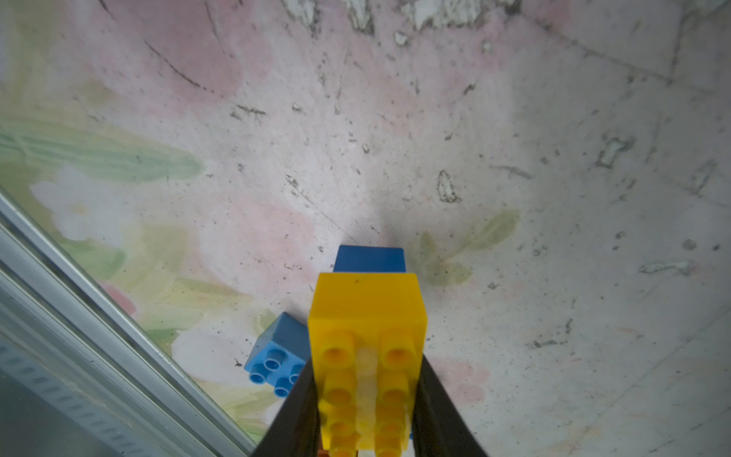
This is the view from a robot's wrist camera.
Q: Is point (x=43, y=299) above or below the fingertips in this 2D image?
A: above
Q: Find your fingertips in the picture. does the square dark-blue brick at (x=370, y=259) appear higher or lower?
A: higher
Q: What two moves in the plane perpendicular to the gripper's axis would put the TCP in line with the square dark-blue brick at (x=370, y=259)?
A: right: 3 millimetres, up: 21 millimetres
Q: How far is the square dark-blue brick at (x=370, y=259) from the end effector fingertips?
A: 43 millimetres
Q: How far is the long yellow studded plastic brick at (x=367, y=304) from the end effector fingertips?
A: 36 millimetres
